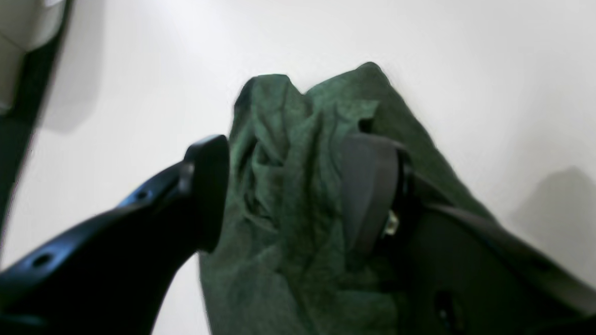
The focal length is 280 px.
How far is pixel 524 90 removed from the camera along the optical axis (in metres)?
0.186

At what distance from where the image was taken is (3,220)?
27.7cm

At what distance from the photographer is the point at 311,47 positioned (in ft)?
0.819

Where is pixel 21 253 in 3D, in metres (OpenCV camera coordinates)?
(-0.264, 0.081, 0.254)

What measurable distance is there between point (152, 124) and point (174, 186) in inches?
8.53

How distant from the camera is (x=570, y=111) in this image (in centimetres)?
17.4

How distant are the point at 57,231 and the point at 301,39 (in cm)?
28.9

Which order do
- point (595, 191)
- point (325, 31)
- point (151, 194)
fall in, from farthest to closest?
point (325, 31), point (595, 191), point (151, 194)

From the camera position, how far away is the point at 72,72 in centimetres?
33.9

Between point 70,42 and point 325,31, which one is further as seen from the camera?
point 70,42

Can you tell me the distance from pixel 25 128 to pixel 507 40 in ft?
1.637

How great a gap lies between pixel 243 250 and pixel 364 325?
0.080 m

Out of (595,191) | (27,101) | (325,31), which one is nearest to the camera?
(595,191)

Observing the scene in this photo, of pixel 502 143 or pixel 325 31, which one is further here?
pixel 325 31

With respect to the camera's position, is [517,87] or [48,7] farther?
[48,7]

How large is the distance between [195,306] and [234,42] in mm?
241

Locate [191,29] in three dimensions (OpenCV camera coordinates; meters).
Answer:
(-0.118, -0.152, 0.305)

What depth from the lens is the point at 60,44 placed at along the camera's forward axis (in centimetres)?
37.2

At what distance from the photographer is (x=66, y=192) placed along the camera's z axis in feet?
0.875

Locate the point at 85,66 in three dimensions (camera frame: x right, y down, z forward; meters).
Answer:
(-0.260, -0.124, 0.335)

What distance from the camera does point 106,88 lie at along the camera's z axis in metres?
0.308

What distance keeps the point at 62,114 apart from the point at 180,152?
7.31 inches

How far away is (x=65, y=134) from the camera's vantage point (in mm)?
299
